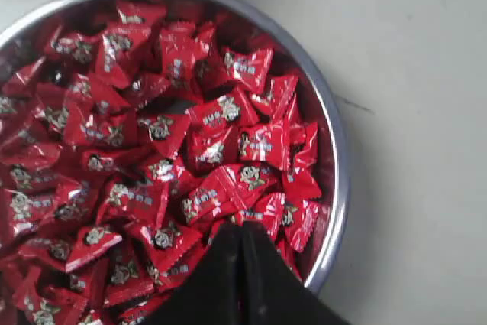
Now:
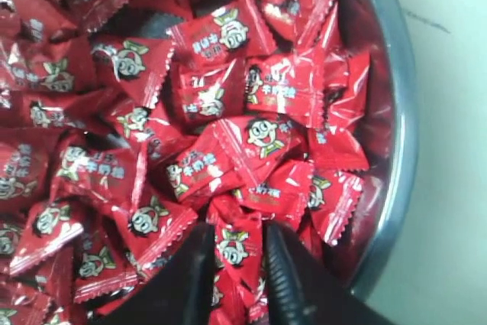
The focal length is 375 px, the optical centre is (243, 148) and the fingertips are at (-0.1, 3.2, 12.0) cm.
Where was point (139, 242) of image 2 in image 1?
[158, 254]
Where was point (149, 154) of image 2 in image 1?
[170, 189]
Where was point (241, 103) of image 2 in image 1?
[235, 155]
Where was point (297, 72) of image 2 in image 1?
[272, 134]
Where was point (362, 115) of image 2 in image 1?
[315, 161]
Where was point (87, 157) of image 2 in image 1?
[128, 189]
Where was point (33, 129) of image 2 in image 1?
[90, 172]
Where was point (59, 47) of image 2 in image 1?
[117, 118]
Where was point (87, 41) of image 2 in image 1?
[135, 115]
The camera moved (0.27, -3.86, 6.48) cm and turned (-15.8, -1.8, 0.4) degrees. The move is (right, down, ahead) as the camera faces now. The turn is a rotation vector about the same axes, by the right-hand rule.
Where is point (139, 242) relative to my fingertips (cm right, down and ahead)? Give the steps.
Match in image 1: (158, 254)
Lens distortion: small
Without the rotation = (158, 254) rotated by (15.8, 1.8, -0.4) degrees = (174, 148)
Parallax in y = 148 - 242 = -94 px
Pixels from centre = 148 - 148 = 0 px
Depth = (focal length * move down - pixels from centre * move ahead) / parallax = (375 * (-3.86) - 0 * 6.48) / (-94) = (-1447.5 - 0) / (-94) = -1447.5 / (-94) = 15.4 cm
Right of the camera = (x - centre x) * depth / focal length = (139 - 243) * 15.4 / 375 = -4.3 cm
Down from the camera = (y - centre y) * depth / focal length = (242 - 148) * 15.4 / 375 = 3.9 cm
Offset = (right, down, depth) - fingertips = (-4.3, 3.9, 15.4) - (-0.1, 3.2, 12.0) = (-4.2, 0.7, 3.4) cm
Between the fingers? no
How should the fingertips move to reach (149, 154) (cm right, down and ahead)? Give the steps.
Match in image 1: (170, 189)
Lens distortion: small
Without the rotation = (170, 189) rotated by (15.8, 1.8, -0.4) degrees = (182, 85)
Parallax in y = 85 - 154 = -69 px
Pixels from centre = 85 - 148 = -63 px
Depth = (focal length * move down - pixels from centre * move ahead) / parallax = (375 * (-3.86) - (-63) * 6.48) / (-69) = (-1447.5 - (-408.24)) / (-69) = -1039.26 / (-69) = 15.1 cm
Right of the camera = (x - centre x) * depth / focal length = (149 - 243) * 15.1 / 375 = -3.8 cm
Down from the camera = (y - centre y) * depth / focal length = (154 - 148) * 15.1 / 375 = 0.2 cm
Offset = (right, down, depth) - fingertips = (-3.8, 0.2, 15.1) - (-0.1, 3.2, 12.0) = (-3.7, -3.0, 3.1) cm
Between the fingers? no
